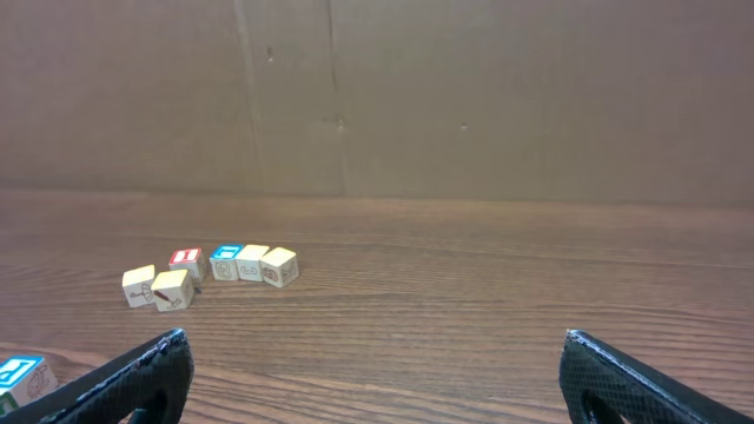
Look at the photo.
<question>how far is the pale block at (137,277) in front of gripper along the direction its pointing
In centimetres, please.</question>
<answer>26.6 centimetres.</answer>
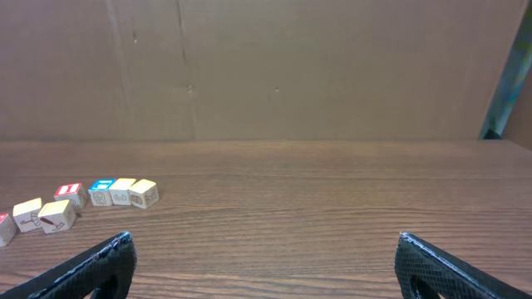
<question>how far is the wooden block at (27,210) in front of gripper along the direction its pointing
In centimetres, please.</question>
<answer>21.8 centimetres.</answer>
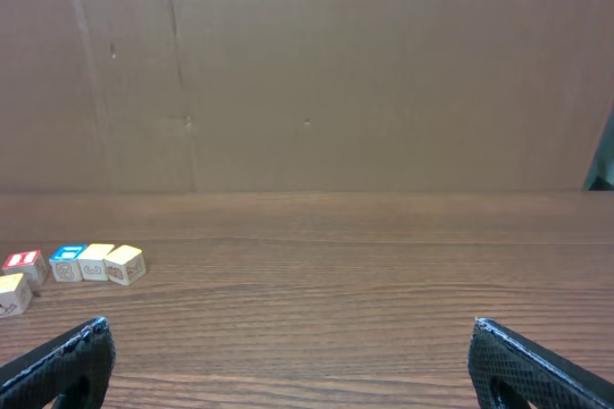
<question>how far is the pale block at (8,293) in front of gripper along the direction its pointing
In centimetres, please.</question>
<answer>21.3 centimetres.</answer>
